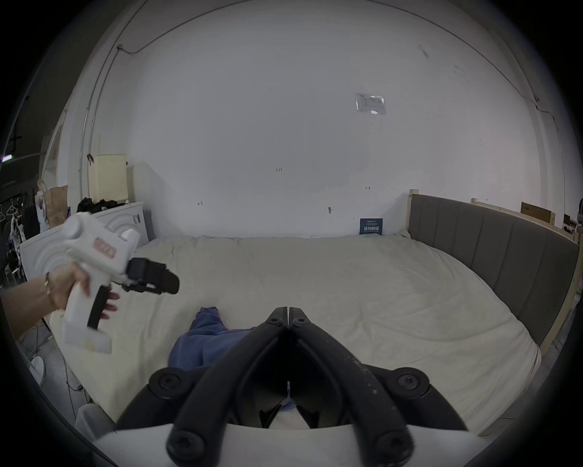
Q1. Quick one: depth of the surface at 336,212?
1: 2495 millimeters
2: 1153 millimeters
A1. 2: 1153 millimeters

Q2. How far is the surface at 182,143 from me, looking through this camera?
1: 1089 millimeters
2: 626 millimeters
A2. 1: 1089 millimeters

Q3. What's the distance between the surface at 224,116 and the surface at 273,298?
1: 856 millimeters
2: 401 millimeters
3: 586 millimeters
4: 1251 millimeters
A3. 4: 1251 millimeters

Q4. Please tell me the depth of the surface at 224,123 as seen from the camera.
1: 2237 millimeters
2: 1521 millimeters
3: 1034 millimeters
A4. 3: 1034 millimeters

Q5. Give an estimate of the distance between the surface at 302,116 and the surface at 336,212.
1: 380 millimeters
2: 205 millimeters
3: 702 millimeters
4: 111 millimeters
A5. 3: 702 millimeters

